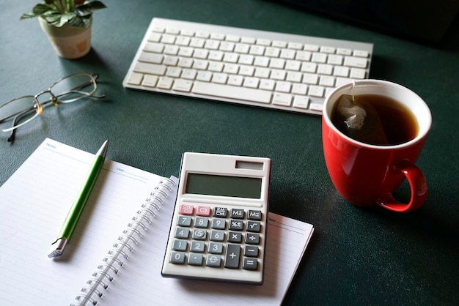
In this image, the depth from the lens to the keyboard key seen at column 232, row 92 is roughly 0.749 m.
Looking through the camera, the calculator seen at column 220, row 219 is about 0.610 m away.
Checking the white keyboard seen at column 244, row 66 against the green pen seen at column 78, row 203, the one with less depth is the green pen.
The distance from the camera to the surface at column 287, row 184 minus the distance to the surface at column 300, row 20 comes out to -0.194 m.
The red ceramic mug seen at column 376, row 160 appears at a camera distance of 0.577 m.
